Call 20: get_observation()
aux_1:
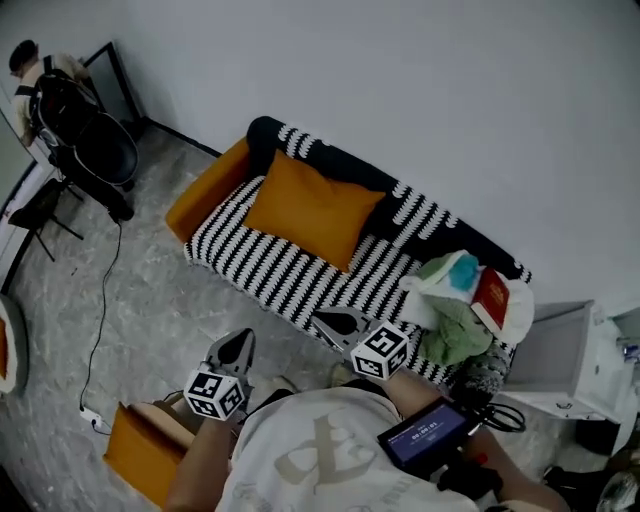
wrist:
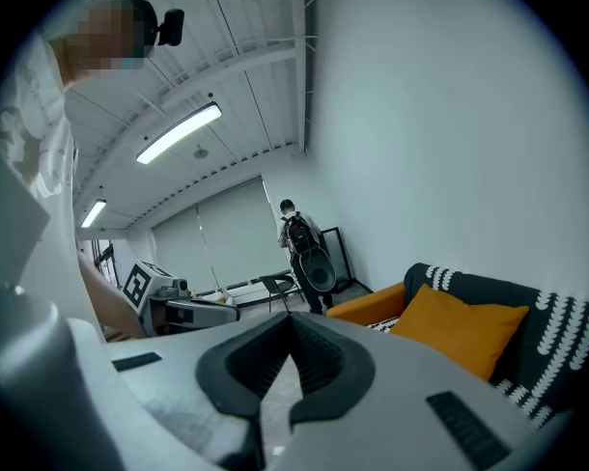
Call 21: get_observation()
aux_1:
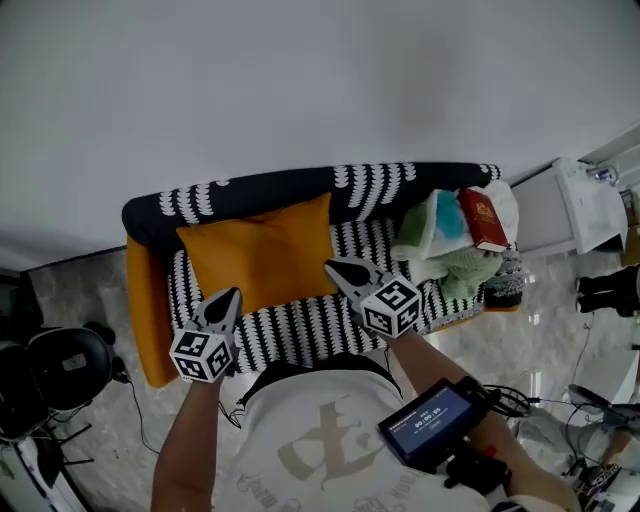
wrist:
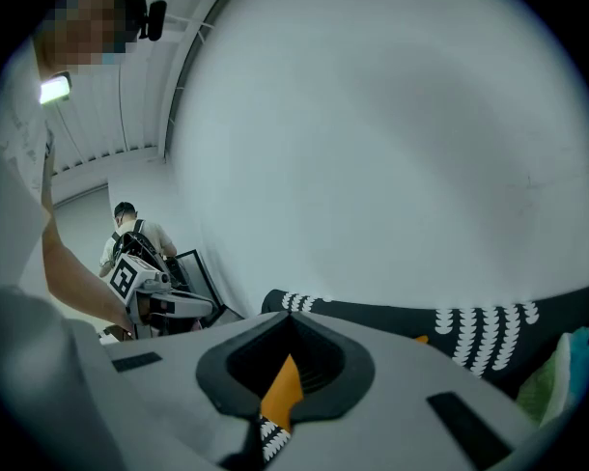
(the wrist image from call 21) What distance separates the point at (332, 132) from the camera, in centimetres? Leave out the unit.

35

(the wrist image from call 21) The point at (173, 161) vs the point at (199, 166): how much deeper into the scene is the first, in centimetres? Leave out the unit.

55

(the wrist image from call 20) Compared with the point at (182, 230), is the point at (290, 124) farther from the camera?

no

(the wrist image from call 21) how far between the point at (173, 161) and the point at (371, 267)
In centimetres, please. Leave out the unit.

251

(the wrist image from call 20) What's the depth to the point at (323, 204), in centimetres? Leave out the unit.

250

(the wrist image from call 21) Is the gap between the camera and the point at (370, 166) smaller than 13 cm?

no

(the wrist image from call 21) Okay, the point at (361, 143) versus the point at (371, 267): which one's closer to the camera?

point at (361, 143)

